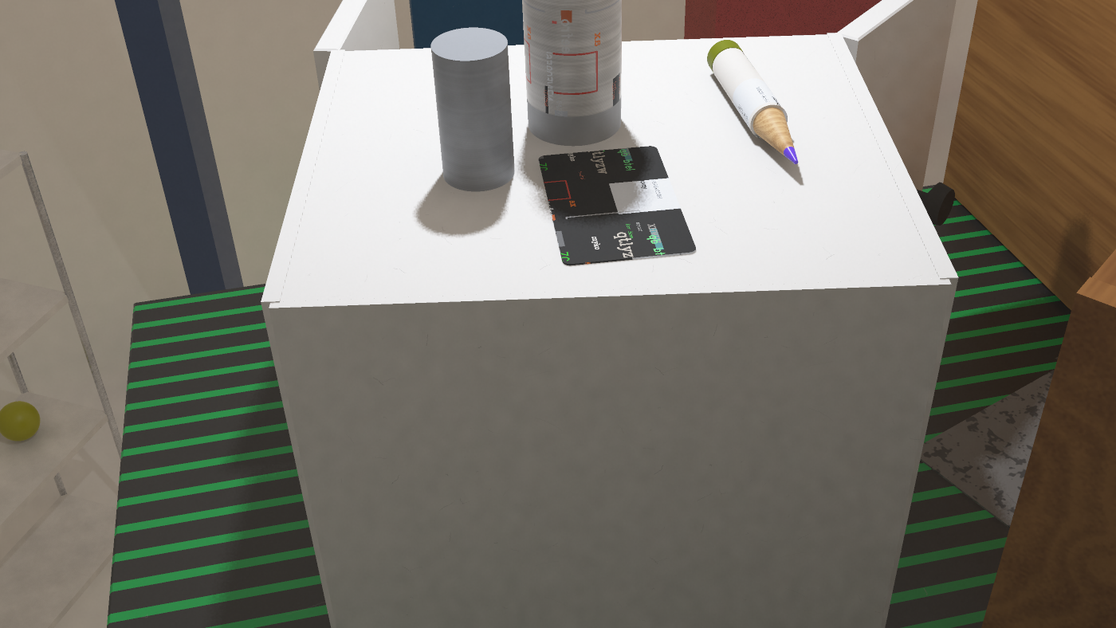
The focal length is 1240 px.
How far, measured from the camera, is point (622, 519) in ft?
1.792

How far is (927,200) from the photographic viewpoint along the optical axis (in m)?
0.770

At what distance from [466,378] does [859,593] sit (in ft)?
0.735

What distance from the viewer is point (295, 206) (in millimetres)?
528

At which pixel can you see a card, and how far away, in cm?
[614, 206], 52.0 cm

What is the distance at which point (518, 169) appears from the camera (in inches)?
21.58

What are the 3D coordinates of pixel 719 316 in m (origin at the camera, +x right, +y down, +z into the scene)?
(0.063, 0.001, 0.479)

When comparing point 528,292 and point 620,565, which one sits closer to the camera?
point 528,292

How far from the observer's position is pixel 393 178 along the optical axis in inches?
21.46

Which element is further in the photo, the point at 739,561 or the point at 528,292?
the point at 739,561

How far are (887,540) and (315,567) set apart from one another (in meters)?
0.352

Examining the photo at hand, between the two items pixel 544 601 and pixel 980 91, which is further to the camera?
pixel 980 91

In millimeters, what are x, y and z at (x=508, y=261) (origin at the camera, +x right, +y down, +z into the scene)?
(-20, -21, 492)

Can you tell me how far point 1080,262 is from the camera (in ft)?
2.940

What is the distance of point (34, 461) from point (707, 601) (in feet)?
4.599

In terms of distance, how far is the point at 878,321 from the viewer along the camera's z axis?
48.2 cm

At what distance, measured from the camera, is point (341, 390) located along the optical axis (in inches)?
19.58

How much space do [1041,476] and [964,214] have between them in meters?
0.514
